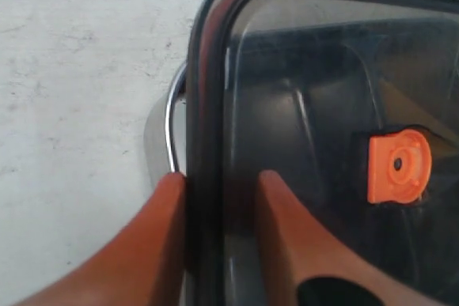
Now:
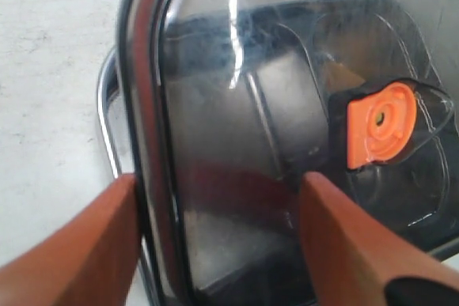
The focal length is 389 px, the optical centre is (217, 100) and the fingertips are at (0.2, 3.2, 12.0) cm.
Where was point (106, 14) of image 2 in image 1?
[154, 19]
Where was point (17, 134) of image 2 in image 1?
[52, 138]
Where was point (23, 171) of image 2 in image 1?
[52, 178]
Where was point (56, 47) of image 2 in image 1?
[101, 49]
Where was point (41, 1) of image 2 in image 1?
out of view
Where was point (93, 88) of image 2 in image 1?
[134, 97]
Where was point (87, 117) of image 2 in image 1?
[124, 127]
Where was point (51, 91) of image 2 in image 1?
[91, 95]
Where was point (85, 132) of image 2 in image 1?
[121, 143]
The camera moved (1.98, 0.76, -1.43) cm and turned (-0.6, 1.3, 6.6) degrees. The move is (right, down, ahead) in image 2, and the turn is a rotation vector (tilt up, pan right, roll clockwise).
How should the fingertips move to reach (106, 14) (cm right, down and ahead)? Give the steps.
Same point in image 1: (154, 19)
Lens distortion: small
Corrected for the turn = (154, 19) rotated by (0.6, -1.3, -6.6) degrees = (136, 23)
Disparity in x = 136 - 106 = 30 px
Pixels from centre = 136 - 217 = -81 px
Depth = (focal length * move right - pixels from centre * move ahead) / disparity = (389 * 1.98 - (-81) * (-1.43)) / 30 = (770.22 - 115.83) / 30 = 654.39 / 30 = 21.8 cm
Right of the camera = (x - centre x) * depth / focal length = (106 - 217) * 21.8 / 389 = -6.2 cm
Down from the camera = (y - centre y) * depth / focal length = (14 - 100) * 21.8 / 389 = -4.8 cm
From the fingertips = (right, down, depth) - fingertips = (-6.2, -4.8, 21.8) - (0.2, 3.2, 12.0) = (-6.4, -8.0, 9.8) cm
Between the fingers? no
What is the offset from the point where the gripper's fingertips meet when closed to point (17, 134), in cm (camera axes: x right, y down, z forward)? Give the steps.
Same point in image 1: (52, 138)
Lens distortion: small
Corrected for the turn = (52, 138) rotated by (0.6, -1.3, -6.6) degrees = (47, 154)
Disparity in x = 47 - 17 = 30 px
Pixels from centre = 47 - 217 = -170 px
Depth = (focal length * move right - pixels from centre * move ahead) / disparity = (389 * 1.98 - (-170) * (-1.43)) / 30 = (770.22 - 243.1) / 30 = 527.12 / 30 = 17.6 cm
Right of the camera: about -8.9 cm
Down from the camera: about 1.5 cm
From the fingertips = (right, down, depth) - fingertips = (-8.9, 1.5, 17.6) - (0.2, 3.2, 12.0) = (-9.1, -1.7, 5.6) cm
Between the fingers? no
